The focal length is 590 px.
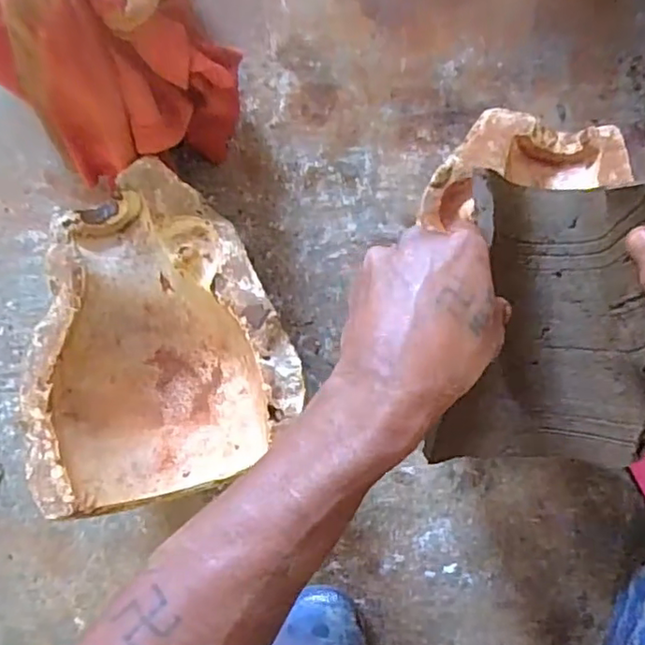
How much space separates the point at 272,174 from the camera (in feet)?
1.627

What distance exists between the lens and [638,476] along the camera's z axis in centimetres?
45.1

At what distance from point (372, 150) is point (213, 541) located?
332 millimetres

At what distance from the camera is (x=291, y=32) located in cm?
49.3

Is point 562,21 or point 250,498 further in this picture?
point 562,21

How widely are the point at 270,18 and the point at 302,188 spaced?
0.136 meters

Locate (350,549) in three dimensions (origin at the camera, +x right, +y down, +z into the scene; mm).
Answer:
(23, 187, 477)

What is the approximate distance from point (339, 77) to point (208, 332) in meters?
0.230

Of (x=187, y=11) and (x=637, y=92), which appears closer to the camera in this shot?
(x=187, y=11)

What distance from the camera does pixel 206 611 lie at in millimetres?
265

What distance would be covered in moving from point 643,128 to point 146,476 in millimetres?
467

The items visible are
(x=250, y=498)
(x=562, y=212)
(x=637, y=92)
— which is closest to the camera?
(x=250, y=498)

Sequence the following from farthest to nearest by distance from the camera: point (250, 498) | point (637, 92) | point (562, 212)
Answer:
point (637, 92) → point (562, 212) → point (250, 498)

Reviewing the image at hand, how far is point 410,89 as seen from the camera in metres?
0.482

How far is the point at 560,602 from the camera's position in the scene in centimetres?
45.8

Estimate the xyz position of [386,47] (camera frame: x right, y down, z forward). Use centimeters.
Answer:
(5.2, -21.8, 48.6)

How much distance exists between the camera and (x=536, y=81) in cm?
47.4

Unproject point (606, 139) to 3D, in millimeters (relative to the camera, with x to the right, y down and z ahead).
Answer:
(195, -125, 407)

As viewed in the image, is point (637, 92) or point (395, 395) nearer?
point (395, 395)

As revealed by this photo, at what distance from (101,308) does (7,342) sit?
125 mm

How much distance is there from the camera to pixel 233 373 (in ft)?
1.530

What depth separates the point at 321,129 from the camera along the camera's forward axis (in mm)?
490

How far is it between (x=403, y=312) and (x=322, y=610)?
26.0 cm
